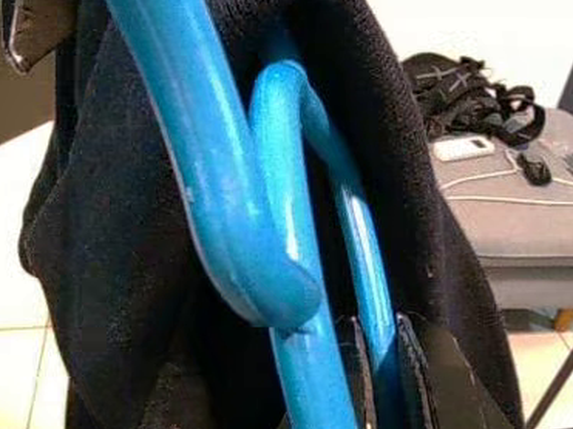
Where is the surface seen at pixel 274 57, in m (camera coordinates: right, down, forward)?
(-0.002, -0.020, 0.082)

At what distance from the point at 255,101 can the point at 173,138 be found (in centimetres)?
1.8

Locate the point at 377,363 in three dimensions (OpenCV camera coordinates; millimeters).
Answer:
(13, 21, 87)

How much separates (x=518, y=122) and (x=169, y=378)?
4.384 feet

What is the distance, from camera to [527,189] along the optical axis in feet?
3.838

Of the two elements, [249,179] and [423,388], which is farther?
[423,388]

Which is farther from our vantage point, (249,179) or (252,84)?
(252,84)

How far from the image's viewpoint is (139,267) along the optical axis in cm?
10.2

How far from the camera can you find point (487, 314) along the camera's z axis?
13.1 centimetres

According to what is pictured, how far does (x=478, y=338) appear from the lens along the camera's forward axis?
5.07 inches

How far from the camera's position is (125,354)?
109mm

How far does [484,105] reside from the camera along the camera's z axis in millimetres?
1302

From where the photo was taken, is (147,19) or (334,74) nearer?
(147,19)

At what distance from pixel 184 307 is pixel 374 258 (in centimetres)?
3.6

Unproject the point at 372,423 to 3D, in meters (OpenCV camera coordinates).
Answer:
(0.011, 0.026, 0.075)

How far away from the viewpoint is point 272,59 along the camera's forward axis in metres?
0.082

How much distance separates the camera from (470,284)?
5.03 inches

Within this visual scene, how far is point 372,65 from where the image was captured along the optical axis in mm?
88

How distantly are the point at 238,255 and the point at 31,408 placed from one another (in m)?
1.193

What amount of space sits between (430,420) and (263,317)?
29 mm

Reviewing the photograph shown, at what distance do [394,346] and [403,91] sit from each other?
3.7 centimetres
